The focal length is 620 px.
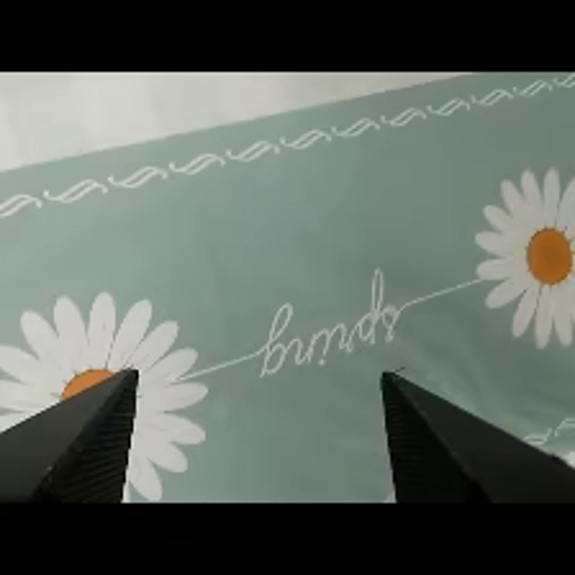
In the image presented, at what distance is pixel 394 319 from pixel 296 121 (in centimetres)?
13.5

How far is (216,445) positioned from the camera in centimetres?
34.7

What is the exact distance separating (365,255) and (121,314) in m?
0.151

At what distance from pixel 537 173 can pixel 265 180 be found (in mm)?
197

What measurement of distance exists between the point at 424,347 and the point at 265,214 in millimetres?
132

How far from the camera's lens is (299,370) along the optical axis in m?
0.364

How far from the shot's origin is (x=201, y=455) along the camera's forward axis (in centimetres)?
34.5

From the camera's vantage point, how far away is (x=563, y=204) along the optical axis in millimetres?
429

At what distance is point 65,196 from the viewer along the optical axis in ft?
1.077

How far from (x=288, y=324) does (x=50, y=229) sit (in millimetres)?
143

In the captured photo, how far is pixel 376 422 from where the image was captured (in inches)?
14.89

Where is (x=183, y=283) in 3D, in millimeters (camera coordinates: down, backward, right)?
(-8, -346, -47)

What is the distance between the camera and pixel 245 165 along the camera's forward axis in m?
0.359

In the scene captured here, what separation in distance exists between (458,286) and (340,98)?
141mm

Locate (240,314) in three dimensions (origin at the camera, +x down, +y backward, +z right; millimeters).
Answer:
(10, -355, -16)

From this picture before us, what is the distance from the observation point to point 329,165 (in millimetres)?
376

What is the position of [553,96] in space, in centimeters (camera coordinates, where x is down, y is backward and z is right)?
(-14.0, -43.0, 19.9)

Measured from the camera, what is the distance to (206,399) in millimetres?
347
